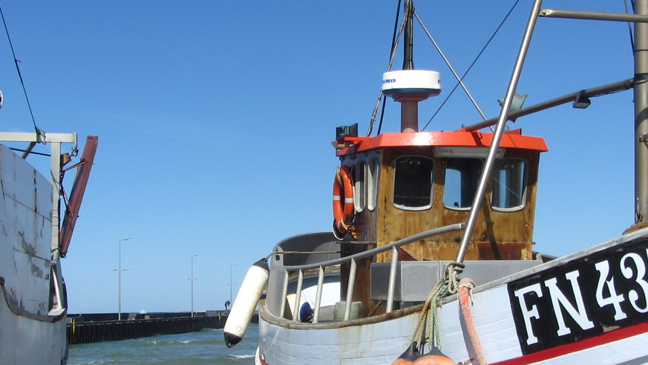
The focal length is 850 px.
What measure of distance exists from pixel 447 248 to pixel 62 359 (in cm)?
426

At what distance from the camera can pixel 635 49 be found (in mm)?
6223

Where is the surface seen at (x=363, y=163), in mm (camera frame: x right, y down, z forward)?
(388, -182, 8252)

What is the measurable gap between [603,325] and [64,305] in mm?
6907

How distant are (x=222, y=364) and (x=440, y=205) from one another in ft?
76.4

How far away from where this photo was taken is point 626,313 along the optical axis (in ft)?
14.2

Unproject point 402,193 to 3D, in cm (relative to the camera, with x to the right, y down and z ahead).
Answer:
(72, 11, 773)

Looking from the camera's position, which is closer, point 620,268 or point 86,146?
point 620,268

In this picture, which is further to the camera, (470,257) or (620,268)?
(470,257)

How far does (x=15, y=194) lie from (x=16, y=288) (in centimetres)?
113

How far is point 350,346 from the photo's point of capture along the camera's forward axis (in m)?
6.27

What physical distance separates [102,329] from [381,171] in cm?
4185

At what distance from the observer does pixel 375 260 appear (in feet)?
24.9

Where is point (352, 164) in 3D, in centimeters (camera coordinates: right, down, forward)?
(30, -18, 863)

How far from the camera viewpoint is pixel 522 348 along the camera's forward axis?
183 inches

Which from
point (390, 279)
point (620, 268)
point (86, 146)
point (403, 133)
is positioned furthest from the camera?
point (86, 146)

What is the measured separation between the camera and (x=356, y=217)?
8.53 metres

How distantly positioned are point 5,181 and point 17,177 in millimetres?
654

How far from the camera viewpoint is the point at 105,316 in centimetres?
6336

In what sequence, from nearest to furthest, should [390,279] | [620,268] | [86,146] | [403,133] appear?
[620,268]
[390,279]
[403,133]
[86,146]

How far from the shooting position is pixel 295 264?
11479 millimetres

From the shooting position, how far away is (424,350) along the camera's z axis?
518cm

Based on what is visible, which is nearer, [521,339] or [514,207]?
[521,339]
